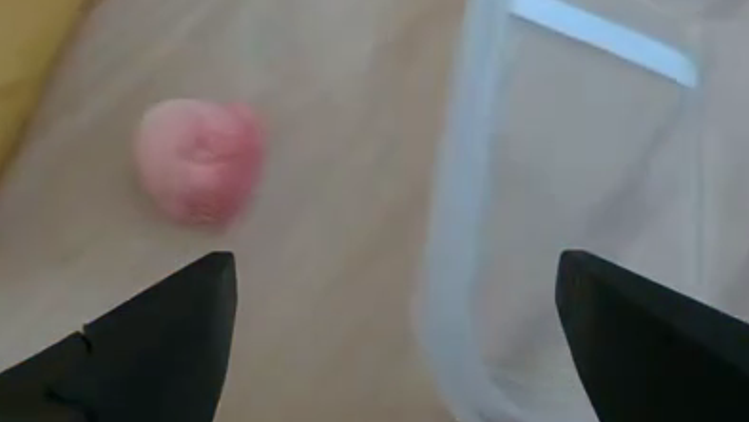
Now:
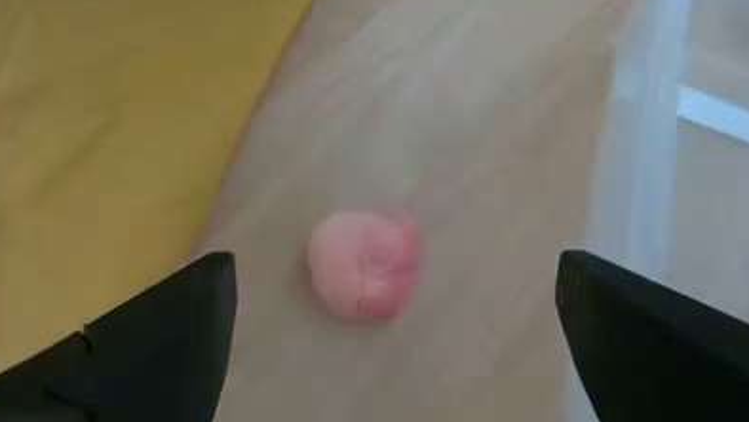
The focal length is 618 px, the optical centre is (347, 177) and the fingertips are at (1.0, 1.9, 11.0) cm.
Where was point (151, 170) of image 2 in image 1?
out of view
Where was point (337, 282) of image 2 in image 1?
[168, 175]
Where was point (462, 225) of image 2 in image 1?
[311, 123]
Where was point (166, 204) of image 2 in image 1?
out of view
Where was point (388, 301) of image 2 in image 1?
[225, 193]
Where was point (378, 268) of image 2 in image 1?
[214, 159]
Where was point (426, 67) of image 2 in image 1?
out of view
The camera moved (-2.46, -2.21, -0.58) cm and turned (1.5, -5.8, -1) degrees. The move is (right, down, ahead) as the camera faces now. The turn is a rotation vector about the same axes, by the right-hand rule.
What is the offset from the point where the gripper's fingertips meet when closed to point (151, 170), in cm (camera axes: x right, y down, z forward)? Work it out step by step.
Match in image 1: out of view, so can't triangulate
Depth by eye ≈ 15.8 cm
Right of the camera = (x − centre x) × depth / focal length = (151 − 347) × 15.8 / 618 = -5.0 cm
Down from the camera = (y − centre y) × depth / focal length = (170 − 177) × 15.8 / 618 = -0.2 cm
From the fingertips = (right, down, depth) − fingertips = (-5.0, -0.2, 15.8) − (1.0, 1.9, 11.0) = (-6.0, -2.1, 4.8) cm
Between the fingers? no
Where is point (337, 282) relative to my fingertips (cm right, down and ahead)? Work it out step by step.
Match in image 1: (168, 175)
Lens distortion: small
Corrected for the turn = (168, 175) rotated by (-1.5, 5.8, 1) degrees = (234, 189)
Shift in x = 234 − 337 = -103 px
Pixels from centre = 234 − 347 = -113 px
Depth = (focal length × move right − pixels from centre × move ahead) / shift = (618 × (-2.46) − (-113) × (-0.58)) / (-103) = (-1520.28 − 65.54) / (-103) = -1585.82 / (-103) = 15.4 cm
Right of the camera = (x − centre x) × depth / focal length = (337 − 347) × 15.4 / 618 = -0.2 cm
Down from the camera = (y − centre y) × depth / focal length = (282 − 177) × 15.4 / 618 = 2.6 cm
From the fingertips = (right, down, depth) − fingertips = (-0.2, 2.6, 15.4) − (1.0, 1.9, 11.0) = (-1.2, 0.7, 4.4) cm
Between the fingers? no
